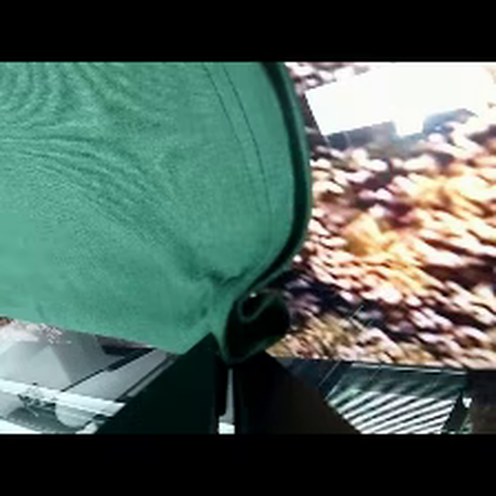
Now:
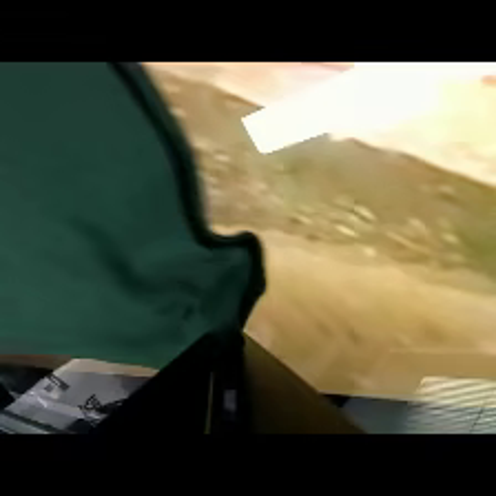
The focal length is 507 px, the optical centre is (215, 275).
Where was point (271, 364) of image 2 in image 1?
on the gripper
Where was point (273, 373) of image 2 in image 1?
on the gripper
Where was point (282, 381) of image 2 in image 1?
on the gripper
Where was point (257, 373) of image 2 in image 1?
on the gripper
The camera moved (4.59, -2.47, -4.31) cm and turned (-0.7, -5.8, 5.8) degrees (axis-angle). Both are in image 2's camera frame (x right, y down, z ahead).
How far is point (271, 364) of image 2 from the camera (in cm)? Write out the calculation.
Match in image 1: it moves with the camera, so can't triangulate
Depth by eye ≈ 16.4 cm
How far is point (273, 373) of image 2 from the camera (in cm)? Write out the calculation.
Match in image 1: it moves with the camera, so can't triangulate
Depth by eye ≈ 15.7 cm
